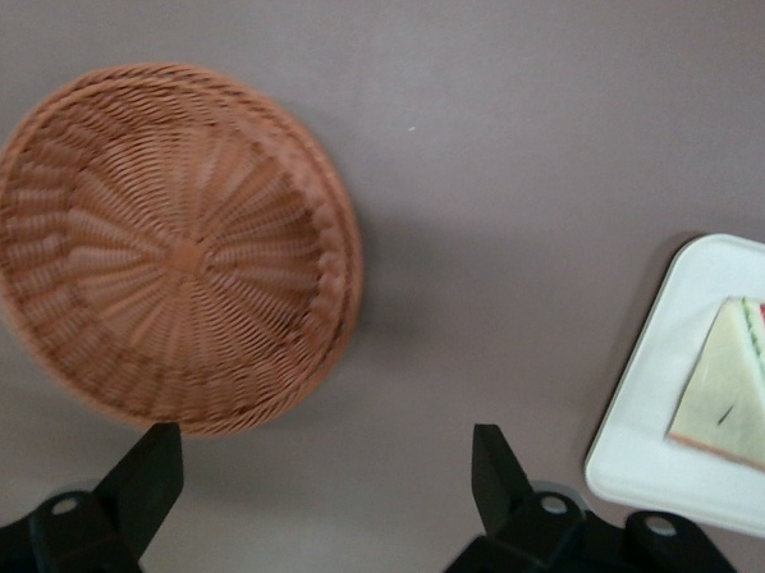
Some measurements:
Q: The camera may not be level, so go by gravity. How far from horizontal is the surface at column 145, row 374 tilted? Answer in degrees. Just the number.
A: 56
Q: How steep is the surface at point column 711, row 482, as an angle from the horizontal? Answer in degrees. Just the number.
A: 1
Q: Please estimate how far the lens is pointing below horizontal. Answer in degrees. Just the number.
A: 74
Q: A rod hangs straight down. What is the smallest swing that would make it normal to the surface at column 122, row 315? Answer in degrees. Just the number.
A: 3
